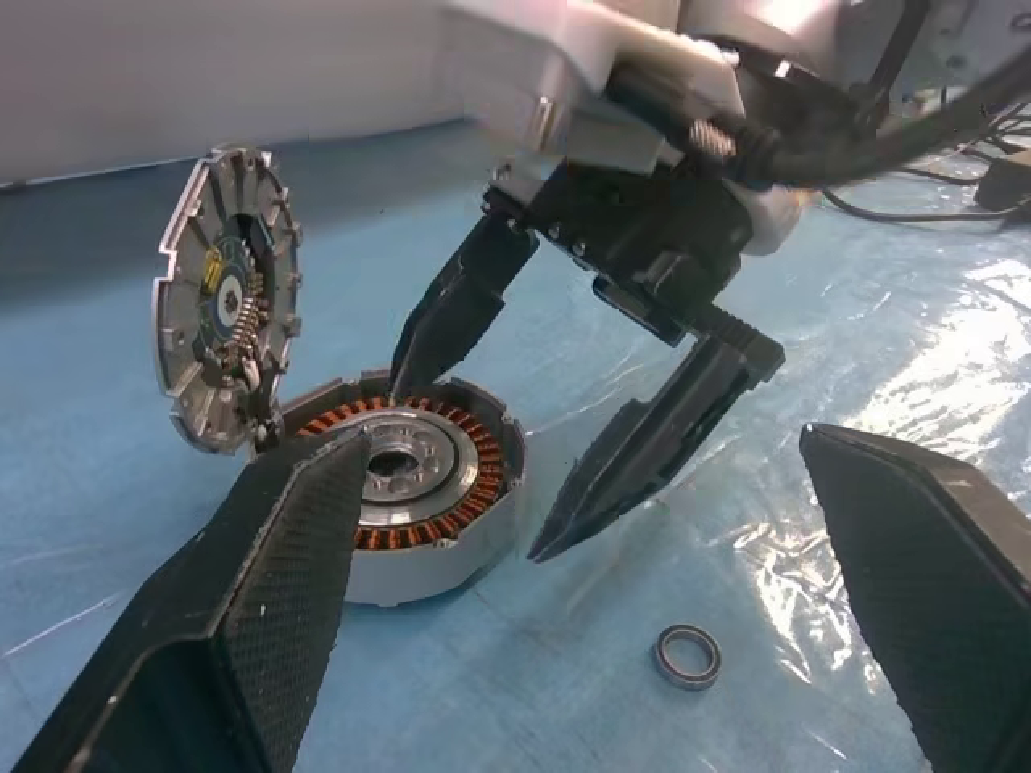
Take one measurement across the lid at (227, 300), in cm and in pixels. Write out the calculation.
Real size ≈ 8.4 cm
Opposite edges: (227, 148), (227, 453)
Size in pixels = 453 − 148 = 305 px
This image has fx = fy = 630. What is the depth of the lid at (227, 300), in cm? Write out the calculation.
Depth = focal length × real size ÷ size in pixels = 630 × 8.4 ÷ 305 = 17.4 cm
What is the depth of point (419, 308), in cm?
21.3
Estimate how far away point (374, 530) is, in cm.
19.6
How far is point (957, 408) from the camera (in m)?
0.326
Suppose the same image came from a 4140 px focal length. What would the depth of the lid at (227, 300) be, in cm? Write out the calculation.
Depth = focal length × real size ÷ size in pixels = 4140 × 8.4 ÷ 305 = 114.0 cm
